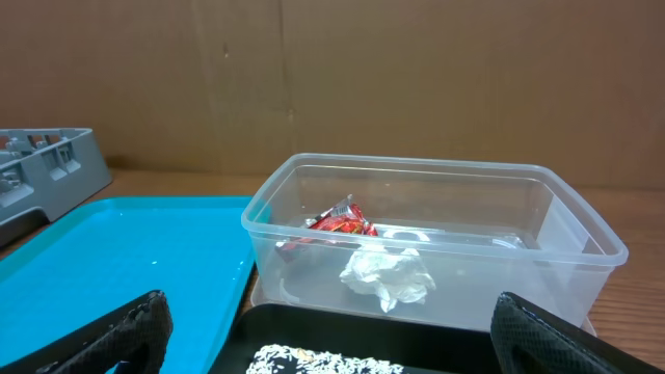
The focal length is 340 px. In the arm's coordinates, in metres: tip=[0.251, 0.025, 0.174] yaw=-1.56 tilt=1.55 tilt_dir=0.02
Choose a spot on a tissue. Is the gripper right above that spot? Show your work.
Tissue: pixel (384, 274)
Spot straight below the gripper: below the image
Gap right in the image ~ 0.045 m
Gap up in the image ~ 0.164 m
Image right, in the arm's axes = (cos(yaw), sin(yaw)) = (cos(-1.56), sin(-1.56)) = (0.011, -1.000)
Image up, in the arm's axes = (-sin(yaw), cos(yaw)) = (1.000, 0.011)
Move = gap right * image right + gap up * image up = 0.045 * (0.011, -1.000) + 0.164 * (1.000, 0.011) = (0.164, -0.043) m
Target = tip + move = (0.251, 0.025) + (0.164, -0.043) = (0.415, -0.018) m
Length of the move = sqrt(0.164**2 + (-0.043)**2) = 0.170 m
Lined up (within 0.02 m)? 0.170 >= 0.02, so no
